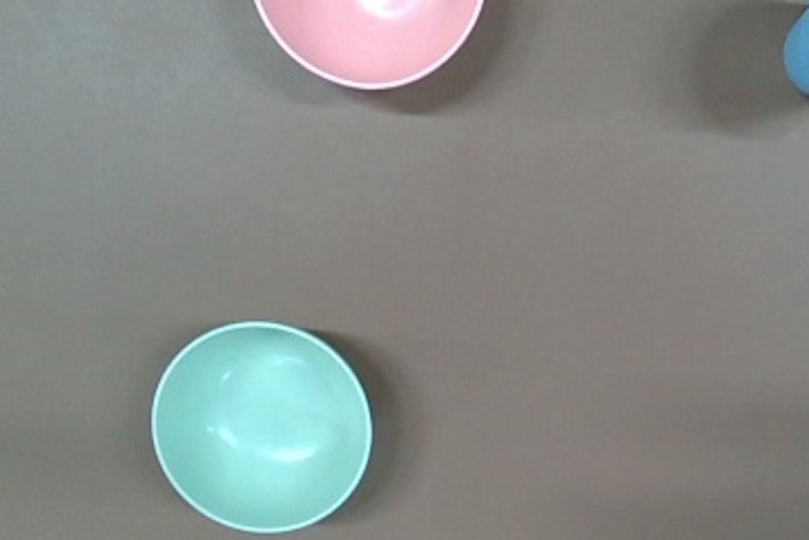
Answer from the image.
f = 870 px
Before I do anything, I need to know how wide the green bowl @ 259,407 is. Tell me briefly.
The green bowl @ 259,407 is approximately 5.3 inches in width.
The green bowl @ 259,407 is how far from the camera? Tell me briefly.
From the lens, the green bowl @ 259,407 is about 22.8 inches away.
